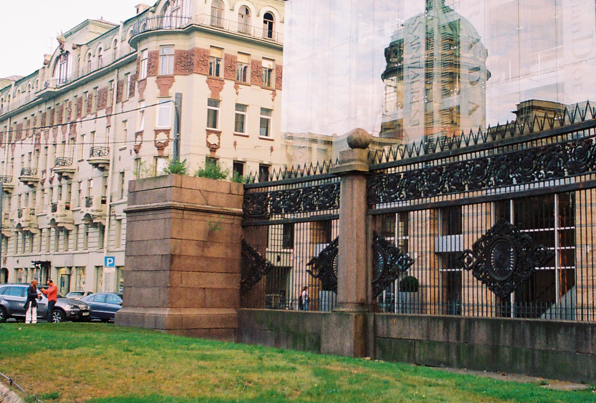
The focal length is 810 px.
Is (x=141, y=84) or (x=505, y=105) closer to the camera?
(x=505, y=105)

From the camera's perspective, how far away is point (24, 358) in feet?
38.9

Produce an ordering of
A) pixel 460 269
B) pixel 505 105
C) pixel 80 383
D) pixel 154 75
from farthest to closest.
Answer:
pixel 154 75
pixel 505 105
pixel 460 269
pixel 80 383

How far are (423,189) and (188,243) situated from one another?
19.5ft

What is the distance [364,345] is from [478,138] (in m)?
4.10

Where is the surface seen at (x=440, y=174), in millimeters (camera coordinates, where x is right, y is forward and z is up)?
(2310, 13076, 431)

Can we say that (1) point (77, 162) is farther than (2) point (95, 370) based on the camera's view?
Yes

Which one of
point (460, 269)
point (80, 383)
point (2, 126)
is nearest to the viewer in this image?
point (80, 383)

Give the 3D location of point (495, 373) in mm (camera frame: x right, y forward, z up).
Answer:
(2802, 11441, -2447)

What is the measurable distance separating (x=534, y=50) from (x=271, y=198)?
1432 centimetres

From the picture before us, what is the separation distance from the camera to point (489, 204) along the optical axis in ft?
40.4

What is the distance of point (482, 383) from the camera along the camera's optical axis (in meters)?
9.52

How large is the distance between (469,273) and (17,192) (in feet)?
203

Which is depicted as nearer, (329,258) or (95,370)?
(95,370)

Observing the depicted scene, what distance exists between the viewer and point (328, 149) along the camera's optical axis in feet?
127

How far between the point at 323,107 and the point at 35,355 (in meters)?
28.3

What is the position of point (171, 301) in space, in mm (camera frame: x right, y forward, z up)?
(-2558, 16932, -2035)

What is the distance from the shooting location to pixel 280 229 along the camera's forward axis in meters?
17.2

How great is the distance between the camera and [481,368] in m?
11.8

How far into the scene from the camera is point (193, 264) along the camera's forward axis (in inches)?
682

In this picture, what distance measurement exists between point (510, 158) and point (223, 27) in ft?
134

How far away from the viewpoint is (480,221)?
1242 cm

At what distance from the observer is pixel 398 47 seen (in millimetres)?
34061
